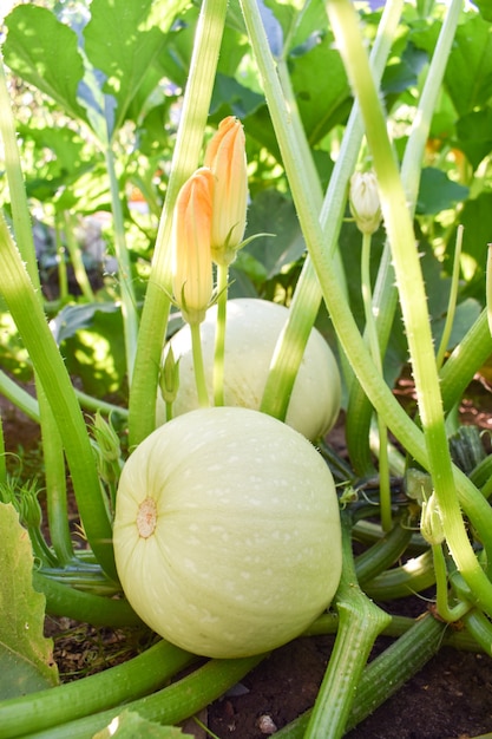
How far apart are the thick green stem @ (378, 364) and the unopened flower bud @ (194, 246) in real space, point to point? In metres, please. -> 0.192
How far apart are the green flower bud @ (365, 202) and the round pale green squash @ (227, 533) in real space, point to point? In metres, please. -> 0.287
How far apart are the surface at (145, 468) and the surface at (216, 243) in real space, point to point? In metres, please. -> 0.174
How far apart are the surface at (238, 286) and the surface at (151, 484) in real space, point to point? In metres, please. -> 0.535
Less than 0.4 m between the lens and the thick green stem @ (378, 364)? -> no
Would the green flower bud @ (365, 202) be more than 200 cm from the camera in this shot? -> no
